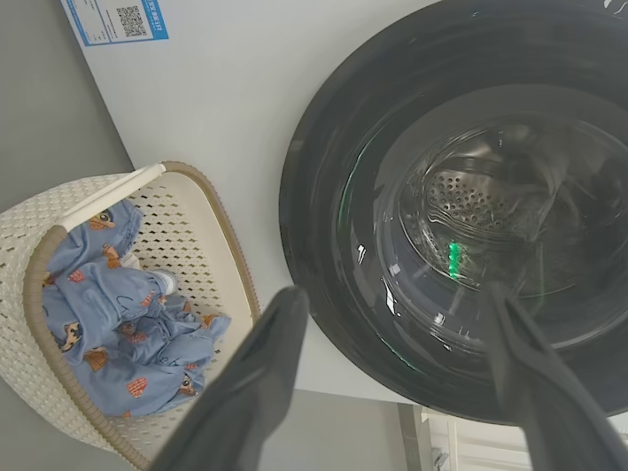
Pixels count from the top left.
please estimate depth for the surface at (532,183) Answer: 44.0cm
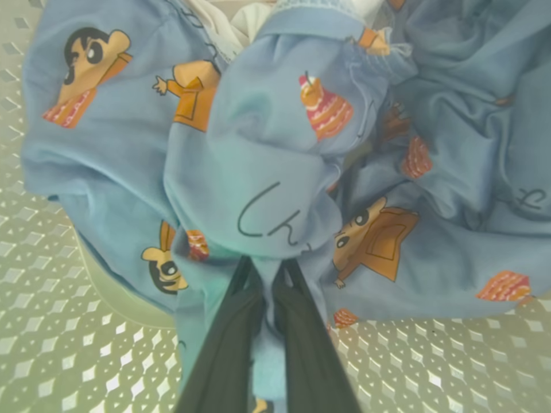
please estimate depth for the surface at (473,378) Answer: 12.1cm
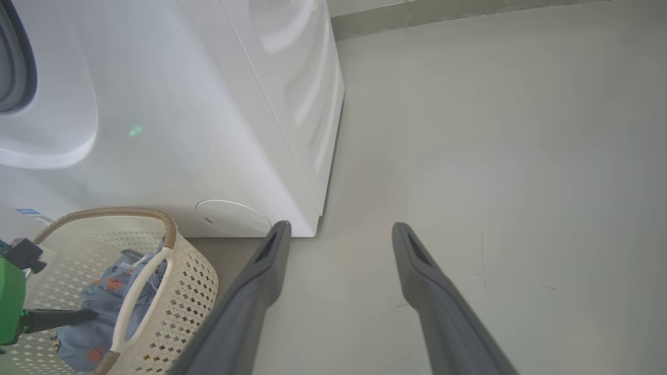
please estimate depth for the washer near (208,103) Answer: 21.3cm
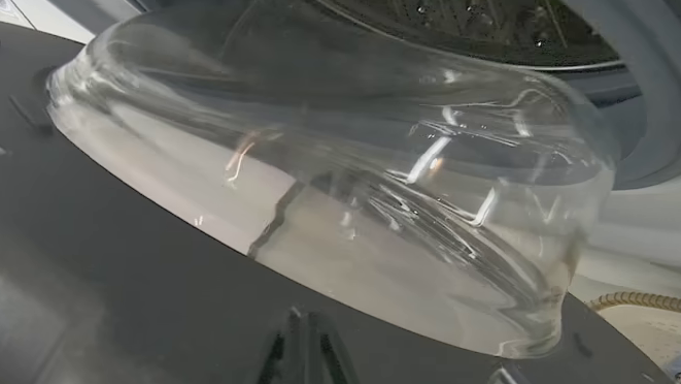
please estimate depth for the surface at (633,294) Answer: 47.1cm
